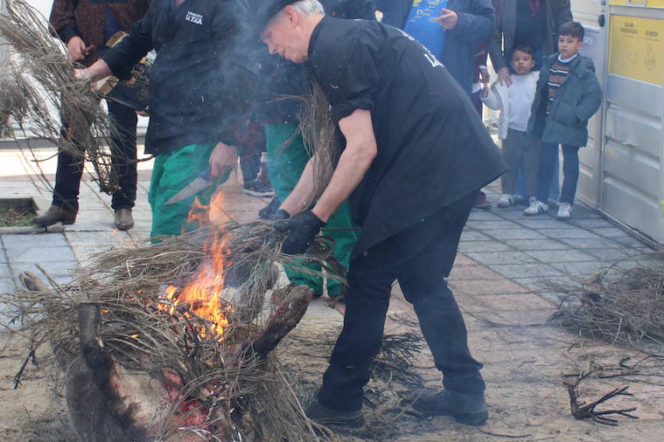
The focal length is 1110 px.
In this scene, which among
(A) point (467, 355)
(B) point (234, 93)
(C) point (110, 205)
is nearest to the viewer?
(A) point (467, 355)

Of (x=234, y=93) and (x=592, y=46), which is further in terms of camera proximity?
(x=592, y=46)

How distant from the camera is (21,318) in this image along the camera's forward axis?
14.4 feet

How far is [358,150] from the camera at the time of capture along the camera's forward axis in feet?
13.4

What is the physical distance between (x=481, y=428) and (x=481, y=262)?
2.85 meters

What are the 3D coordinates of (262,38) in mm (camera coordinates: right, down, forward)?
(-269, -702, 4274)

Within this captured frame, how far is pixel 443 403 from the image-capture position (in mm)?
4549

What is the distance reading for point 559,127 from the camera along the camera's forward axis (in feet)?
27.5

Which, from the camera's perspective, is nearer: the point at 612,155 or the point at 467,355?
the point at 467,355

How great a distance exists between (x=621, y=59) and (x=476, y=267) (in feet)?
7.10

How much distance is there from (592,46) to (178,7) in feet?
13.7

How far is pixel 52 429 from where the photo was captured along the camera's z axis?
4.39 m

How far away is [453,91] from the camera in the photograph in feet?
14.3

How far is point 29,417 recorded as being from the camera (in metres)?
4.52

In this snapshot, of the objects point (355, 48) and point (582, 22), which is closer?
point (355, 48)

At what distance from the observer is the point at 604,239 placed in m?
7.86

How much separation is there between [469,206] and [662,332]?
5.90 ft

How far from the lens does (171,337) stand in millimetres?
3567

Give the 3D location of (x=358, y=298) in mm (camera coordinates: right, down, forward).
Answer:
(104, 305, 4384)

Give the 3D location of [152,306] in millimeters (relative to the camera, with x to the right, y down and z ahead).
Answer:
(-596, 283, 3706)

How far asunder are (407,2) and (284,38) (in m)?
4.22

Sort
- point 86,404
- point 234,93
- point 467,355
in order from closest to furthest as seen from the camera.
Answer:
point 86,404 → point 467,355 → point 234,93

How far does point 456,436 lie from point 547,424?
1.33 ft
